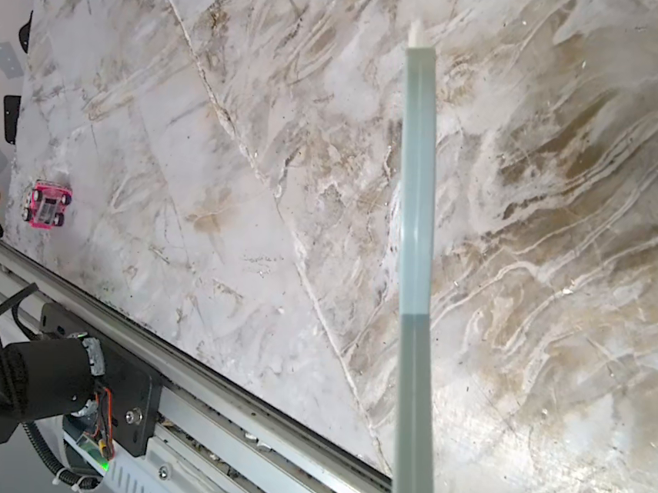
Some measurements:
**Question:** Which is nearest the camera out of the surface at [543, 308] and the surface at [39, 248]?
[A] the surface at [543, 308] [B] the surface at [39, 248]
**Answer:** [A]

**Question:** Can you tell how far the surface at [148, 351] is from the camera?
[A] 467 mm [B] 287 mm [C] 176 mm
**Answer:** [A]

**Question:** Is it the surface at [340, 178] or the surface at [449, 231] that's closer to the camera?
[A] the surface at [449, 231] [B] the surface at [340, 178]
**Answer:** [A]

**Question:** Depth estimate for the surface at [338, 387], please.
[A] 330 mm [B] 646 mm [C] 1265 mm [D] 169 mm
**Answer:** [A]

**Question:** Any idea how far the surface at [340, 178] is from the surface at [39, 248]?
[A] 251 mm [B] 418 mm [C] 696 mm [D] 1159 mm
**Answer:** [B]

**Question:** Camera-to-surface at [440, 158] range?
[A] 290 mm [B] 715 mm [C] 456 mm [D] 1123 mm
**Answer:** [A]

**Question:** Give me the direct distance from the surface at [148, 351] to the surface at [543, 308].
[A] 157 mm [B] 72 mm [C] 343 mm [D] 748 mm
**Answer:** [C]

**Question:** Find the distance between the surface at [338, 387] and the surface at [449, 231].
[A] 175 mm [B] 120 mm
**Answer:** [B]

